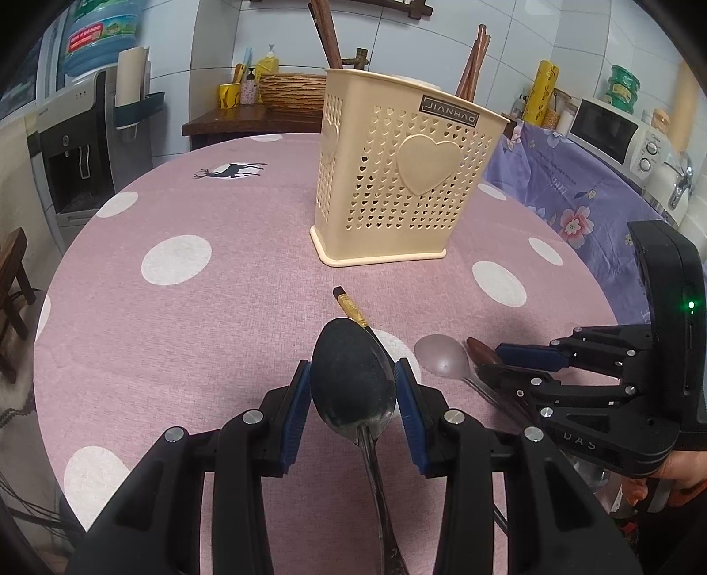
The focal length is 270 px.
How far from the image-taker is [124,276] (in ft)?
0.579

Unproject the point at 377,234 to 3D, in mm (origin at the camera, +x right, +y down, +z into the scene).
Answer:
(19, -52, 221)

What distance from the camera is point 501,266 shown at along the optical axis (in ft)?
0.938

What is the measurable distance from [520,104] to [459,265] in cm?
131.1

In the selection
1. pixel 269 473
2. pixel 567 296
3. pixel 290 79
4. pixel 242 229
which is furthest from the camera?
pixel 290 79

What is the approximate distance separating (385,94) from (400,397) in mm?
163

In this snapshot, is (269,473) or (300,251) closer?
(269,473)

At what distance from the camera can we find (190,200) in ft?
0.890

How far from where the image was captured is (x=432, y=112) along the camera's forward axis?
0.475 feet

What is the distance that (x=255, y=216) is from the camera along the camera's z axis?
264mm

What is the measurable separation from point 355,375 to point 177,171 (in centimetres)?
41.7

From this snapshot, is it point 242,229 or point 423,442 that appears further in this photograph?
point 242,229

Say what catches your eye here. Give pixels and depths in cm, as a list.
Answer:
- cream utensil basket (398, 186): 18.8 cm
- worktop (199, 319): 16.8 cm

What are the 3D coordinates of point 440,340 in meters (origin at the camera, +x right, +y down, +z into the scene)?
(0.065, 0.033, 0.194)

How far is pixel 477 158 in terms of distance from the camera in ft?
0.603

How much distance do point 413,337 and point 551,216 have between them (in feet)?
3.037

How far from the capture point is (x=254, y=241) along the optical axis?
235mm

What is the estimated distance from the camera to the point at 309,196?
311mm
